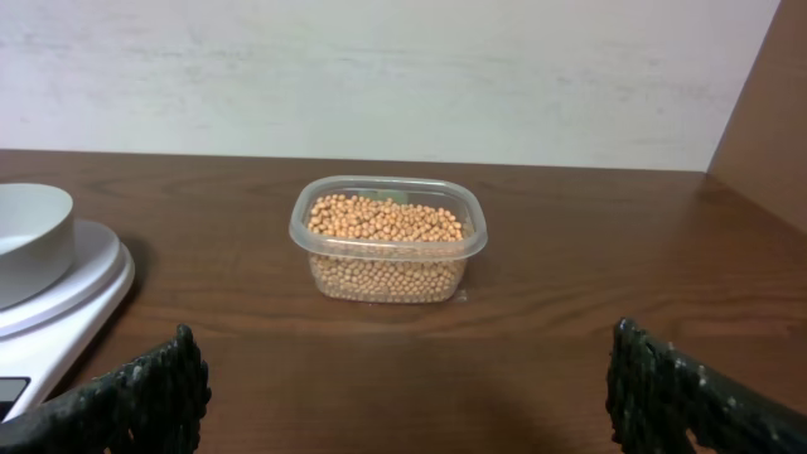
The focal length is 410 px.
<question>If the goal is clearance from the bowl at [38, 244], is the correct sideways move for the gripper right or left?</question>
<answer>right</answer>
<question>If the fingertips moved straight toward the scale at [52, 323] and could travel 20 cm, would they reach it?</question>
<answer>no</answer>
<question>Regarding the picture, is the bowl at [38, 244] down or up from the scale at [52, 323]?</question>
<answer>up</answer>
